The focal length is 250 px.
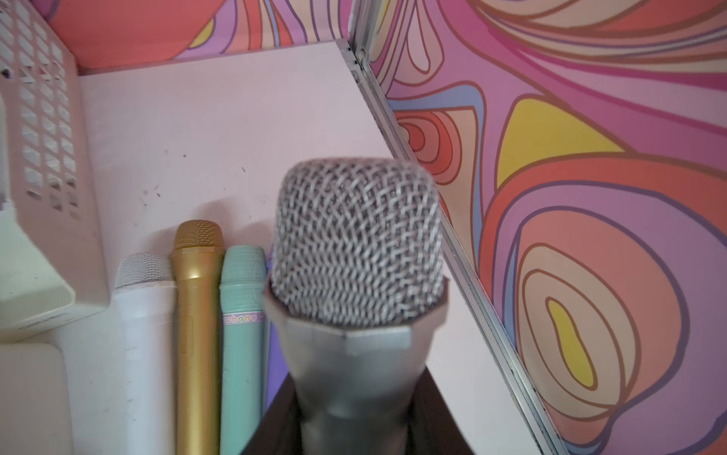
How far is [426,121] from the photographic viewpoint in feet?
1.307

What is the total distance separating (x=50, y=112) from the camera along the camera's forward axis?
246 mm

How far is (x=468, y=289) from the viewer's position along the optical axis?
342mm

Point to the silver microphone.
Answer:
(355,252)

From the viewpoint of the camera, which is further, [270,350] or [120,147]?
[120,147]

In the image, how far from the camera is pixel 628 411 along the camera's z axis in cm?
25.1

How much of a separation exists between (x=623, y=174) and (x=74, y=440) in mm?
502

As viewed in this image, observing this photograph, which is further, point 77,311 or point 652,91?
point 77,311

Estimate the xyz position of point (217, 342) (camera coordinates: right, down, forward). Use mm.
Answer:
(-125, 99, 236)

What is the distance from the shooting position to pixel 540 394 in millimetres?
334

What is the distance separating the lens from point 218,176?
313 mm

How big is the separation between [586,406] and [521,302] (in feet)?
0.383

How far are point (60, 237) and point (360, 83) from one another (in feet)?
1.350

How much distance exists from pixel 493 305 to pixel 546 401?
0.123m

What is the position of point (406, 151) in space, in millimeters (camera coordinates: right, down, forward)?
(90, -117, 420)

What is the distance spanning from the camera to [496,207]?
1.068ft

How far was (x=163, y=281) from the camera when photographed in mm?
229
